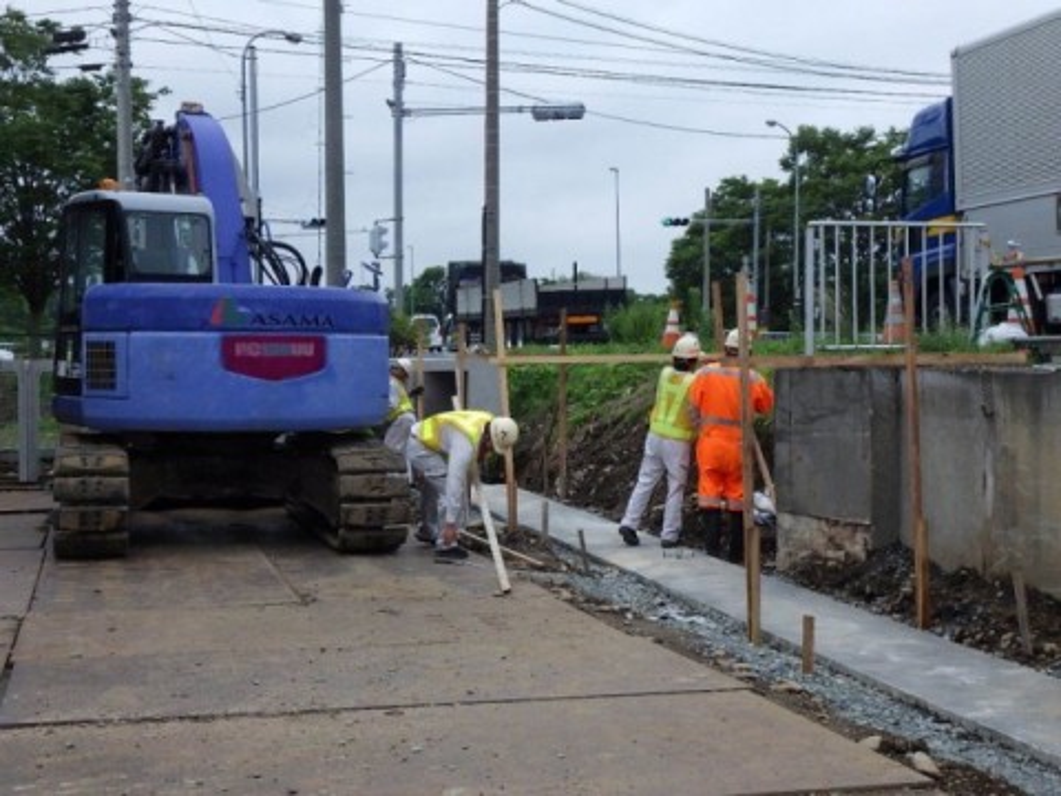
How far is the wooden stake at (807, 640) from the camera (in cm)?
751.0
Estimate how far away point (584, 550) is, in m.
11.250
